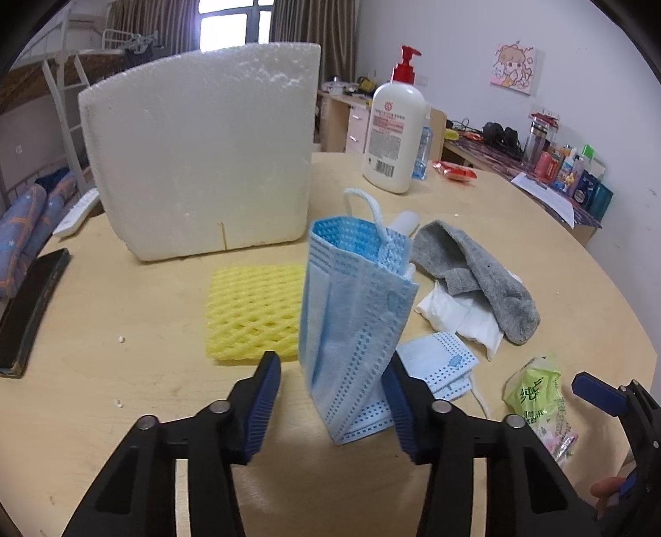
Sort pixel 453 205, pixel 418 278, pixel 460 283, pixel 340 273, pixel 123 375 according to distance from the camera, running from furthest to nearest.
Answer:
pixel 453 205 > pixel 418 278 > pixel 460 283 > pixel 123 375 > pixel 340 273

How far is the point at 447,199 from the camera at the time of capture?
1.091 ft

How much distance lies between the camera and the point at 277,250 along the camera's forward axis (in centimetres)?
20.9

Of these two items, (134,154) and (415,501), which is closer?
(415,501)

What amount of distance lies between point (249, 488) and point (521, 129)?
1473 millimetres

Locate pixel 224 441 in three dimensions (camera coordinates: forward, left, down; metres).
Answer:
(0.061, 0.032, 0.051)

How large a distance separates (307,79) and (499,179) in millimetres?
560

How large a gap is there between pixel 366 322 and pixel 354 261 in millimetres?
19

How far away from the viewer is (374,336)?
3.00 inches

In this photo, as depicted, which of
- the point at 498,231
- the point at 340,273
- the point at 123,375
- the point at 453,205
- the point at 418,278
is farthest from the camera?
the point at 453,205

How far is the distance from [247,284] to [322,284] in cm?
7.7

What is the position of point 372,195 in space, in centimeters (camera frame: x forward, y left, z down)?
(30.5, -5.1, -8.9)

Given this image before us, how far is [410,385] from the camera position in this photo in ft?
0.268

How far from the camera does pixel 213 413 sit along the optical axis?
0.224 ft

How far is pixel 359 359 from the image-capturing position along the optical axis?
8.4cm

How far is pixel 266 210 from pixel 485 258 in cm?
16.6

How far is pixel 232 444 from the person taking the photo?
0.061 meters

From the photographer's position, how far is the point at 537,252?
26.6 cm

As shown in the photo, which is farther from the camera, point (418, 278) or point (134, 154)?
point (418, 278)

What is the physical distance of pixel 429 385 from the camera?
11.4cm

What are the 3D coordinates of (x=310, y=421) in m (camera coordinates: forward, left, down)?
(0.112, 0.010, 0.075)

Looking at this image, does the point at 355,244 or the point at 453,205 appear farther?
the point at 453,205
